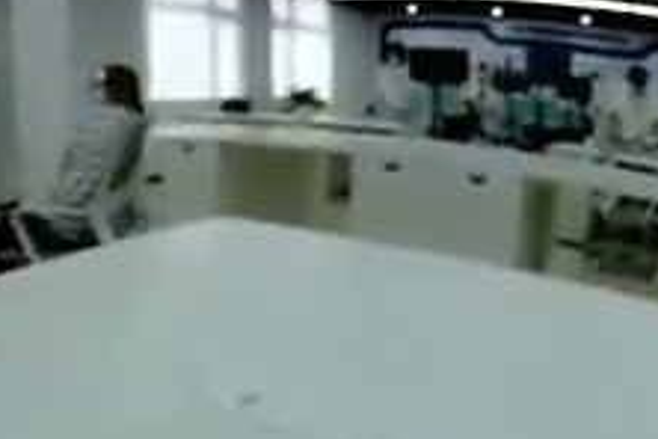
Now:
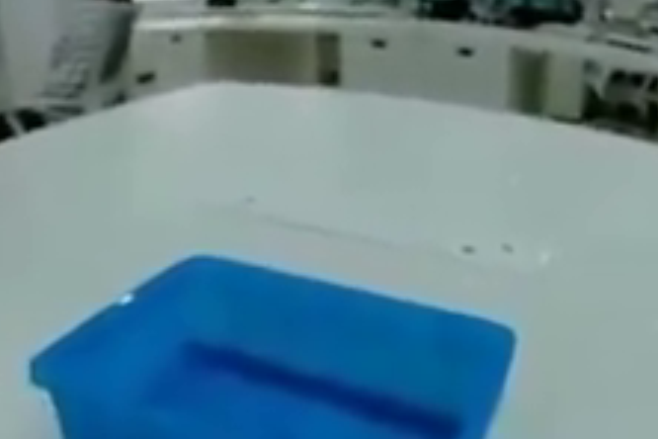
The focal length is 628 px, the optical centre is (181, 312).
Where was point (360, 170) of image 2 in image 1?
[370, 357]
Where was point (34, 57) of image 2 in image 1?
[46, 155]
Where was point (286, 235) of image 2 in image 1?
out of view
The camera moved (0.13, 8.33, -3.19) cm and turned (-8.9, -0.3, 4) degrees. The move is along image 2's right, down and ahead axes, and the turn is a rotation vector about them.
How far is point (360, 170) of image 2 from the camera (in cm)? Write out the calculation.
Match in image 1: (370, 357)
Lens distortion: too large to triangulate
Depth ≈ 60.0 cm
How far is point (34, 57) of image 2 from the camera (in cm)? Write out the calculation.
Match in image 1: (46, 155)
Lens distortion: too large to triangulate
Depth ≈ 423.1 cm
